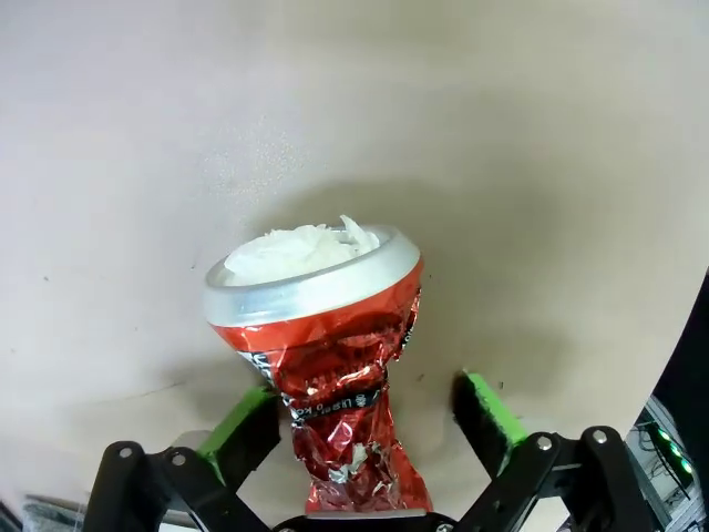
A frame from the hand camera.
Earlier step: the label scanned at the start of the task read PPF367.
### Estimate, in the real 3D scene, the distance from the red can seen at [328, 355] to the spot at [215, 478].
4.2 cm

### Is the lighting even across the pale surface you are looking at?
No, there are soft shadows on the surface, most noticeably to the right of the object in the middle.

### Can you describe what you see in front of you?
A crumpled red can with a pale rim and white material in its top is between my two open gripper fingers, which have green pads. Behind it is a plain, pale surface with a few small specks and soft shadows. At the lower right edge there is a dark area with some wires and small green lights.

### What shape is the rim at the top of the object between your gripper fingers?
The rim is round, appearing as an oval from this angle.

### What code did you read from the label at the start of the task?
PPF367

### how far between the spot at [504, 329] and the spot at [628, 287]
5.4 cm

